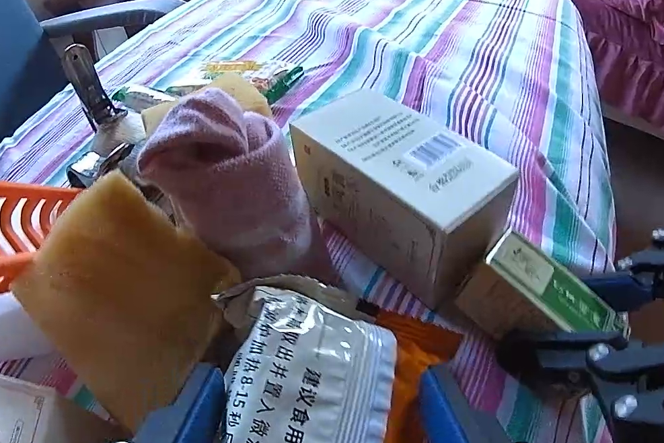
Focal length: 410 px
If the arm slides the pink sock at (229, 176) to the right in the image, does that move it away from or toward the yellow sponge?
away from
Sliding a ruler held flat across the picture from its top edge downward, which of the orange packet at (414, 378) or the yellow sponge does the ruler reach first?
the yellow sponge
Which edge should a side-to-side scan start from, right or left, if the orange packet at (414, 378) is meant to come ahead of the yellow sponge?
right
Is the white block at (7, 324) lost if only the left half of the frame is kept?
no
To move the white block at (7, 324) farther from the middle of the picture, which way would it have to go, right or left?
left
